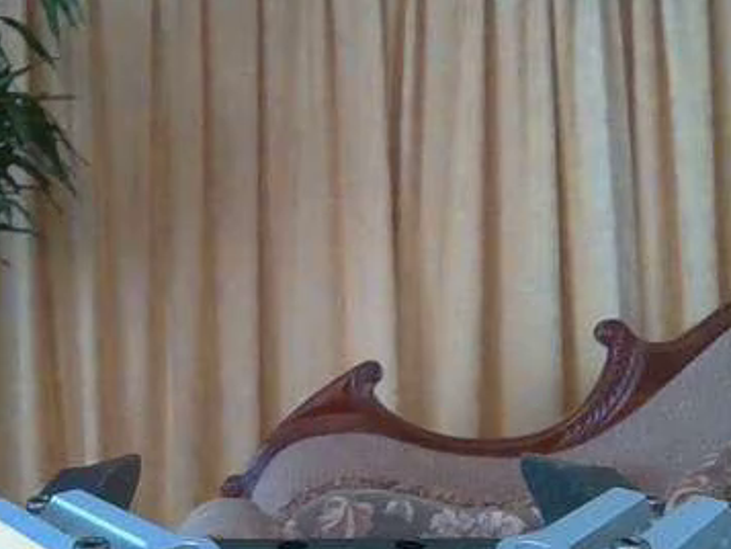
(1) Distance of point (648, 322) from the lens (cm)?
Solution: 242.4
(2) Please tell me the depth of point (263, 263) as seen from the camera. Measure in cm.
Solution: 241.7
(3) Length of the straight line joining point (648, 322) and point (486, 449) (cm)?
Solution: 81.9
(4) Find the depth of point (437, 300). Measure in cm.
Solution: 242.5
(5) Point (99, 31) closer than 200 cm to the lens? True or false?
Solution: False.
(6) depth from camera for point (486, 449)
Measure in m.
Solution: 1.869
